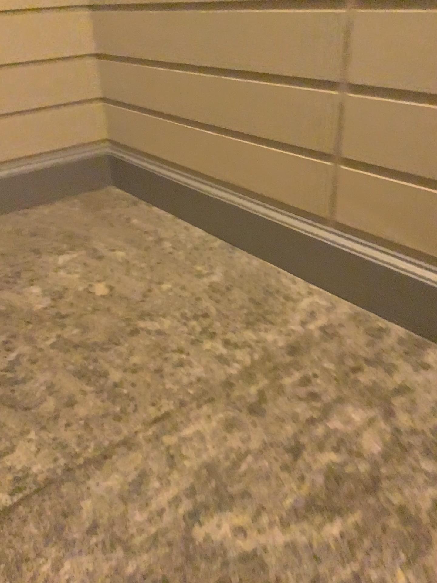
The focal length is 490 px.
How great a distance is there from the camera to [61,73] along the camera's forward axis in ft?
11.3

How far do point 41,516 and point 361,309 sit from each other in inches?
61.2

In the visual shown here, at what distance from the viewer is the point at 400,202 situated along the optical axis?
1978 millimetres

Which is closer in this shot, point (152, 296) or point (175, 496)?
point (175, 496)

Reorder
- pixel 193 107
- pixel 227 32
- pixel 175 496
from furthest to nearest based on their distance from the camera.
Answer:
1. pixel 193 107
2. pixel 227 32
3. pixel 175 496

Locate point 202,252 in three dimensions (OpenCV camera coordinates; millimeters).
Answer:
(-86, -186, 2799)

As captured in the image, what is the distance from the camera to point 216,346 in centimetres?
206

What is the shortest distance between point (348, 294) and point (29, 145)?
252cm

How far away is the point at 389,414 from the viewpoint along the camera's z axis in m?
1.70

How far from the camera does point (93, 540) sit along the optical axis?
1347 mm

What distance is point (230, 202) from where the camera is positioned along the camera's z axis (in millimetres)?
2791

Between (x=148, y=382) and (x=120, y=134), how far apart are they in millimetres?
2265

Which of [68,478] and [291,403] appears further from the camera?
[291,403]

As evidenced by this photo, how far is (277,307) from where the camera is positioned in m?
2.30

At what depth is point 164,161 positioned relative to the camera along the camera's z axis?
3246mm

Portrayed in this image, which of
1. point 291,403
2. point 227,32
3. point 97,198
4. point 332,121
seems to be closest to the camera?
point 291,403

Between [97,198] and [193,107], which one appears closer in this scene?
[193,107]

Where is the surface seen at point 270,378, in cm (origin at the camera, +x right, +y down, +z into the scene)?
(21, 36, 188)

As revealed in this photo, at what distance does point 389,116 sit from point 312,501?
142cm

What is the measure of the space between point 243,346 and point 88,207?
1.94 m

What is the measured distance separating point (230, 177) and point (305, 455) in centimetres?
169

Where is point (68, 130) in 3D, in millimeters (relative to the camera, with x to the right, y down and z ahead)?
(-1112, -1157, 3629)

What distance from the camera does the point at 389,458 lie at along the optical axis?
5.06 feet
